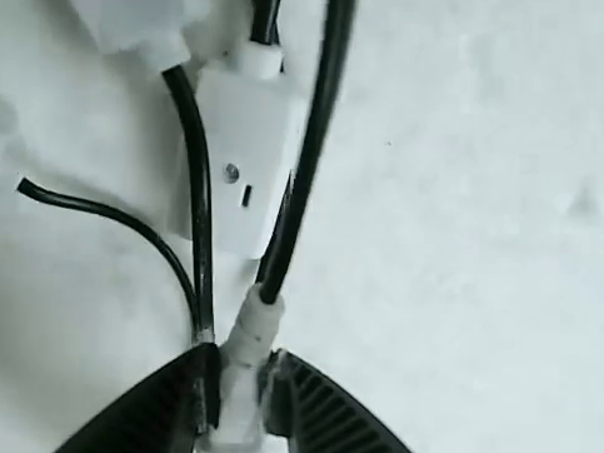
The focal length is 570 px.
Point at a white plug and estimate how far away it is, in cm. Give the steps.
Pixel: (251, 109)
Edges: (244, 41), (268, 241)
Size in the image = √((268 - 244)² + (241 - 41)²) = 201 px
True size ≈ 5.2 cm
Depth = focal length · true size / size in the image = 570 · 5.2 / 201 = 14.7 cm
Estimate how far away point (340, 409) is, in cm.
11.0
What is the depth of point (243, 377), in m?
0.13
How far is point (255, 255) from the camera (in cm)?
16.2
